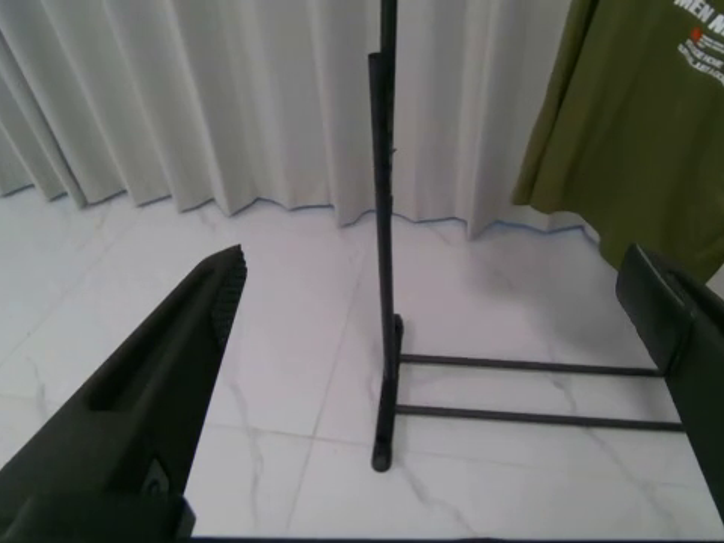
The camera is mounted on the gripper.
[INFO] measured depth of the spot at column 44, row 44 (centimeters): 140
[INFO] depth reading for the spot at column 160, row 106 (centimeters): 148
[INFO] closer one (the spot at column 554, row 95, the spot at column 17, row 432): spot at column 554, row 95
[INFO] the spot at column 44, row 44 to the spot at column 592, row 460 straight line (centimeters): 176
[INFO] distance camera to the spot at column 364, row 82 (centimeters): 135
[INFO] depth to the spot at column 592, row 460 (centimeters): 100
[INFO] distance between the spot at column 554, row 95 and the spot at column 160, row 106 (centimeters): 116
